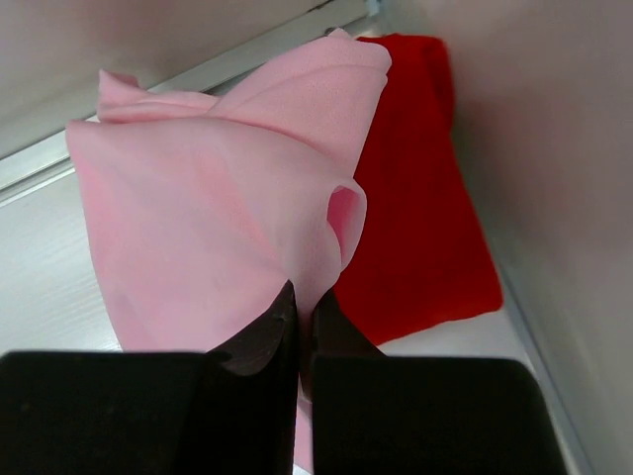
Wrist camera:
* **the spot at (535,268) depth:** 0.248 m
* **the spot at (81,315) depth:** 0.296 m
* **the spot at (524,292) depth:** 0.279 m
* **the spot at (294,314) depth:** 0.106 m
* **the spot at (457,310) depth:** 0.267 m
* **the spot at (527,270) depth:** 0.259 m
